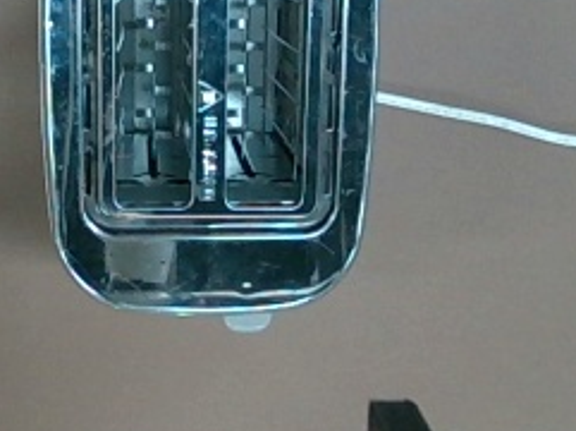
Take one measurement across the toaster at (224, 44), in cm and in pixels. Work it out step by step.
Real span ≈ 15.4 cm
Endpoints: (40, 41), (375, 48)
Span in pixels = √((375 − 40)² + (48 − 41)²) = 335 px
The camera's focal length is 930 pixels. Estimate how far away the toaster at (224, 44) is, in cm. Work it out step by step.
Depth = focal length × real span / span in pixels = 930 × 15.4 / 335 = 42.8 cm
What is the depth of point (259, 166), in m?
0.500
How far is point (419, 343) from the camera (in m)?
0.642
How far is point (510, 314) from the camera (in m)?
0.638
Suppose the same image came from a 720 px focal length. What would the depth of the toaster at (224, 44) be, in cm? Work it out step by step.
Depth = focal length × real span / span in pixels = 720 × 15.4 / 335 = 33.1 cm
